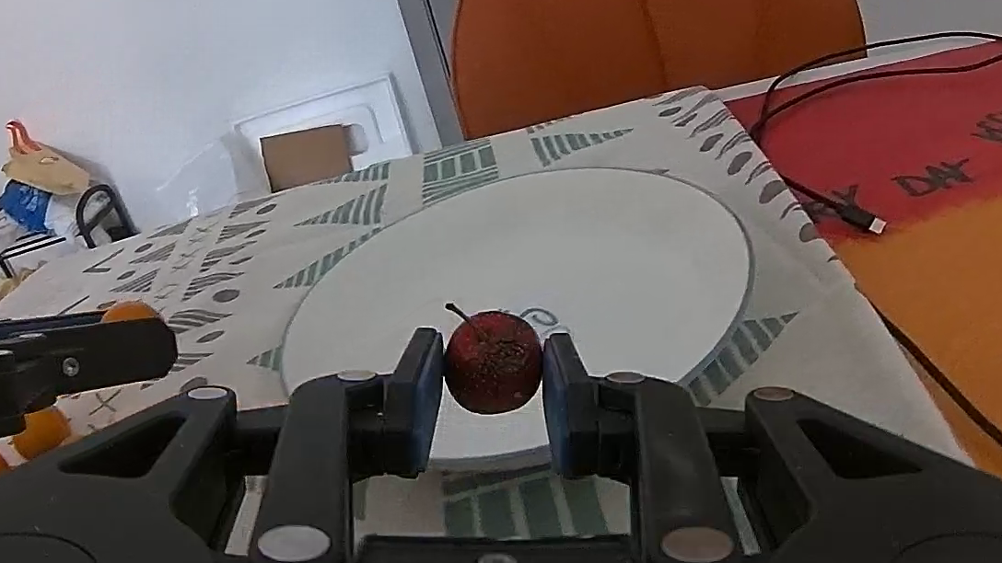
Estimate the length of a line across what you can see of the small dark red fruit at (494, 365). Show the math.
Real size ≈ 2.0 cm
Endpoints: (494, 310), (494, 415)
Size in pixels = 415 - 310 = 105 px
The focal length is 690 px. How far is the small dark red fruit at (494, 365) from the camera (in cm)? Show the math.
Distance from the camera = focal length × real size / size in pixels = 690 × 2.0 / 105 = 13.1 cm
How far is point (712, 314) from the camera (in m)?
0.250
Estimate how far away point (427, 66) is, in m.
1.722
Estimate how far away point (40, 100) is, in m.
1.718
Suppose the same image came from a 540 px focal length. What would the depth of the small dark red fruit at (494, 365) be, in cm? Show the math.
Distance from the camera = focal length × real size / size in pixels = 540 × 2.0 / 105 = 10.3 cm
